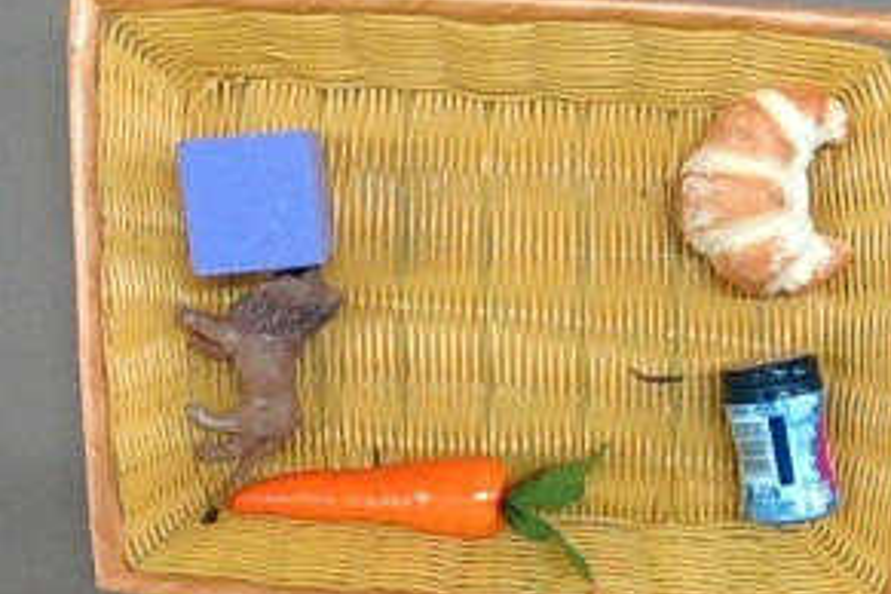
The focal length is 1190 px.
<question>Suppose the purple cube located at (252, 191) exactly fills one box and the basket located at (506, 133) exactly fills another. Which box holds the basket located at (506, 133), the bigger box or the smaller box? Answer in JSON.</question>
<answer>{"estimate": "the bigger box"}</answer>
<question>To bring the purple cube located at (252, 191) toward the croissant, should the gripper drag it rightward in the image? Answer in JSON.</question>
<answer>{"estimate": "yes"}</answer>
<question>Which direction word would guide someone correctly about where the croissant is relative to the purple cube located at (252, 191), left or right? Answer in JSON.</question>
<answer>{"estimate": "right"}</answer>
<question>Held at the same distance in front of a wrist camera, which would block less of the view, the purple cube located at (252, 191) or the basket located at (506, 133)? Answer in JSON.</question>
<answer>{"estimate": "the purple cube"}</answer>
